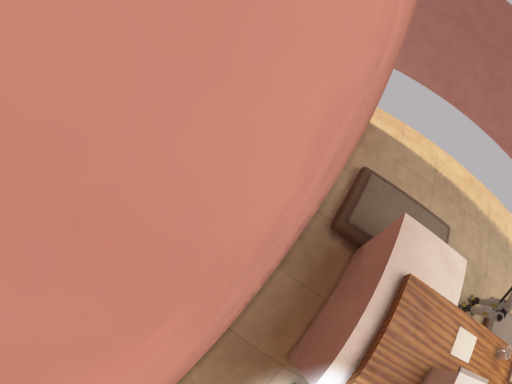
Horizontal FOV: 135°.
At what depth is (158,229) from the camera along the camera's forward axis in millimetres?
93

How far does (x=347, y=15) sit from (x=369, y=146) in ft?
8.236

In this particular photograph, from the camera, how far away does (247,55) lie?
2.99 inches

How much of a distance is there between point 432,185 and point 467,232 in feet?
2.496

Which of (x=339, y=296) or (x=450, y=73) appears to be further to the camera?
(x=450, y=73)

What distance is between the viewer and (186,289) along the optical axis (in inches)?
6.68

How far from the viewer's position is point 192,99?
68 mm

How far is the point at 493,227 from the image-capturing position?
168.0cm

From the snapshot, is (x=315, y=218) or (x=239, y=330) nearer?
(x=239, y=330)

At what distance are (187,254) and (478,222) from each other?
3353mm

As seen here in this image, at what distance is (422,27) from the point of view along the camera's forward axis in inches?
97.79

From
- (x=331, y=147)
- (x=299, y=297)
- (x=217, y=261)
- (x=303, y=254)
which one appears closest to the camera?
(x=217, y=261)

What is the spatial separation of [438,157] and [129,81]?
3.419 m

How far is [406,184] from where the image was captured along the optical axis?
6.574 ft

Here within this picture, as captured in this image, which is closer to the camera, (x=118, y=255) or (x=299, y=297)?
(x=118, y=255)

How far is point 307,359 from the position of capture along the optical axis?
917 millimetres

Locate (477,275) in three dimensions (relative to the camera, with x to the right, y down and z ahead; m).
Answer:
(2.507, 0.945, 1.401)

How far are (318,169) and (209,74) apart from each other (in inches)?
15.81

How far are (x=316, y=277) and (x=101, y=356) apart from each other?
1.654 metres

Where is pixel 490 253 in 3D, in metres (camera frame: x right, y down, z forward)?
(2.972, 0.780, 1.506)

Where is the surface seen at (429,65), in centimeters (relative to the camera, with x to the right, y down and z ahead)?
(362.6, -264.3, 295.9)

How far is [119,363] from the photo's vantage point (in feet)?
0.414

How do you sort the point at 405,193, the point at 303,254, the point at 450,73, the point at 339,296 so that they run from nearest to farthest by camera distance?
the point at 339,296, the point at 303,254, the point at 405,193, the point at 450,73
